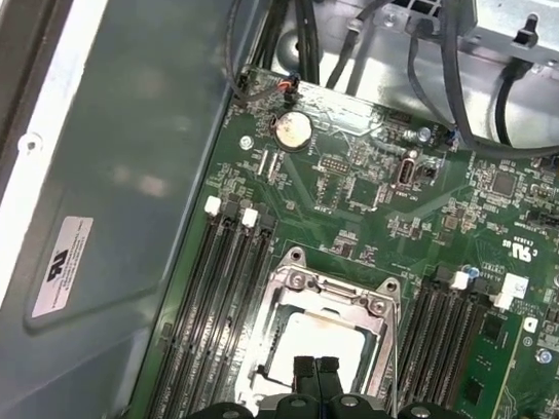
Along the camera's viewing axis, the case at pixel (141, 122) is 139 millimetres out.
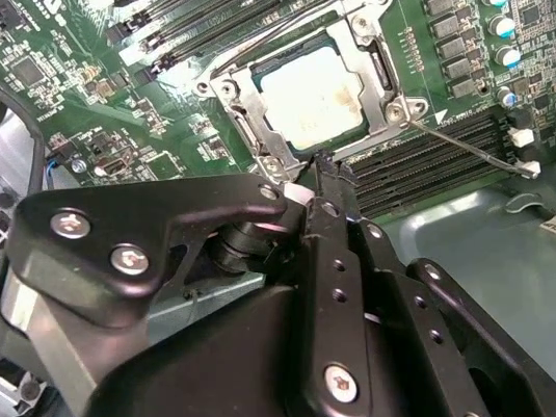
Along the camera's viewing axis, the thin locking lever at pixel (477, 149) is 211 millimetres out.
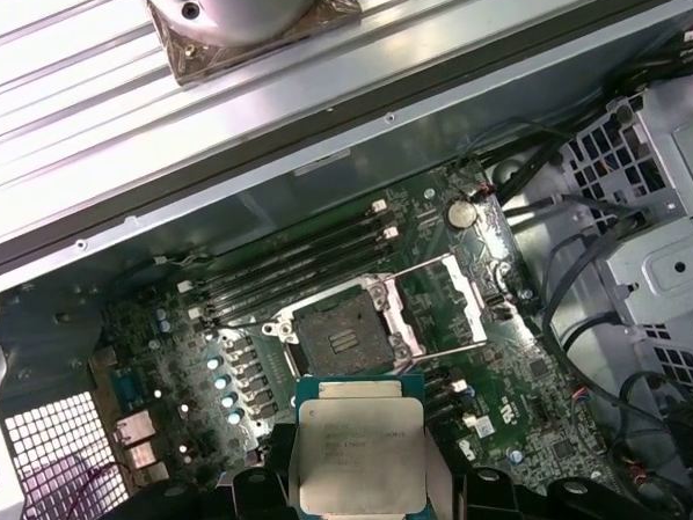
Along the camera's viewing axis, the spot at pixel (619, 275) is 253 millimetres out.
